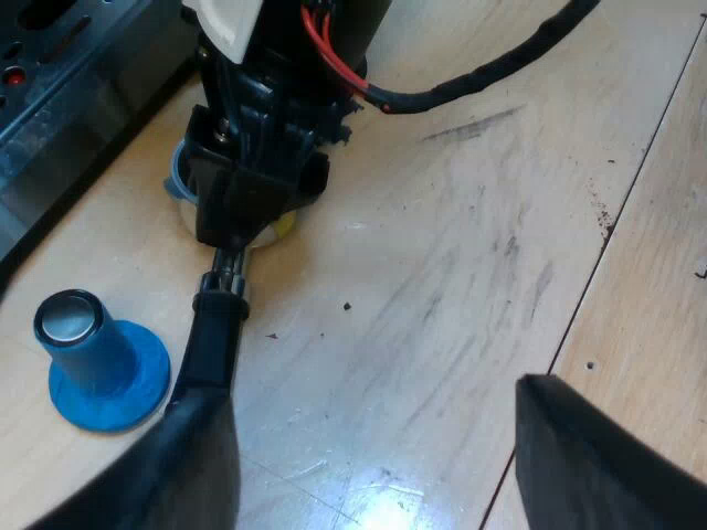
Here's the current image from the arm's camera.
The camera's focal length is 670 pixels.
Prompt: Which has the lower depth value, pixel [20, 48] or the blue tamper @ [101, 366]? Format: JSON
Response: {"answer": "blue tamper @ [101, 366]"}

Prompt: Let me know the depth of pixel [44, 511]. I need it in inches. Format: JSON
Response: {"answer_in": 10.9}

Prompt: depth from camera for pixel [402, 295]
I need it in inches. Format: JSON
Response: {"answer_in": 13.3}

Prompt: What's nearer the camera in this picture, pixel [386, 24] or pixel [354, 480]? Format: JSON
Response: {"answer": "pixel [354, 480]"}

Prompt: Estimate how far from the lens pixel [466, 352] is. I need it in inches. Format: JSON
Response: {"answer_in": 12.8}

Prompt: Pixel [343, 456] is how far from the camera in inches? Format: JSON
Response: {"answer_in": 11.7}

